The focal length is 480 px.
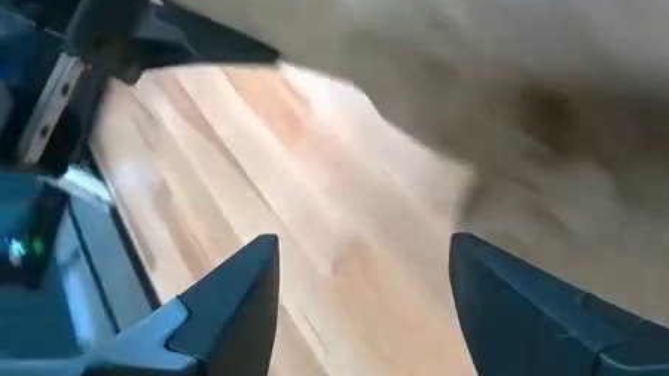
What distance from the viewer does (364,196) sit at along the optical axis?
12.41 inches

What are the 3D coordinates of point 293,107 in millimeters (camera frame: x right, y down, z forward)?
(-31, -61, 367)

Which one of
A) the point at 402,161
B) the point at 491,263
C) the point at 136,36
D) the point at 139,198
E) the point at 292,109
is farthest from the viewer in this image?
the point at 139,198

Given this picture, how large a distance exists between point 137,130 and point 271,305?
510 millimetres

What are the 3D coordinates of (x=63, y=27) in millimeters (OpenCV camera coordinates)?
(-102, -60, 178)

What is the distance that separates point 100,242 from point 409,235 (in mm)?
455

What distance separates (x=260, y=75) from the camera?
39.6 cm

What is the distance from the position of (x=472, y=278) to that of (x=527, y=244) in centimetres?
16.5

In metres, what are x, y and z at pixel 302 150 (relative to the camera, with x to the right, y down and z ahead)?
(-0.024, -0.027, 0.357)

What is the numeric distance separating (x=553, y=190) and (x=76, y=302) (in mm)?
2954

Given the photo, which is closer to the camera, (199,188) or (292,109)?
(292,109)

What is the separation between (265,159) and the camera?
38.7 centimetres

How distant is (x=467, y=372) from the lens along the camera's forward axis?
0.859 ft

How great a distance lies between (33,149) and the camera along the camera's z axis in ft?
0.68

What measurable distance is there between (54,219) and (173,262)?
340 mm

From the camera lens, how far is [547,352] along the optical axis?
0.07 m

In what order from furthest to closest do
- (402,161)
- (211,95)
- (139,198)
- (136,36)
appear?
(139,198) > (211,95) > (402,161) > (136,36)

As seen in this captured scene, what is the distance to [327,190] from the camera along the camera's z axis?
339mm

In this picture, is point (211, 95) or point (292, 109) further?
point (211, 95)

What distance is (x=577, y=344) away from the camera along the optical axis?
2.49 inches

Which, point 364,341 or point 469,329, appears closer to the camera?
point 469,329

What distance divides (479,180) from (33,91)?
8.63 inches

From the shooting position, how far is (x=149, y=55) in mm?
203
